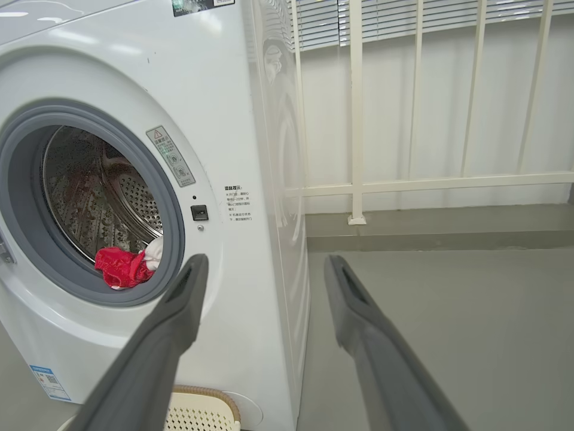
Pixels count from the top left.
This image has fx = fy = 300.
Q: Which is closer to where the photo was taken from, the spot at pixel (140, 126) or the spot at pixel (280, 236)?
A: spot at pixel (140, 126)
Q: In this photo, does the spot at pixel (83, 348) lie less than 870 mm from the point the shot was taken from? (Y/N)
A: Y
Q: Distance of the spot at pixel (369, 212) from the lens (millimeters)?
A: 1334
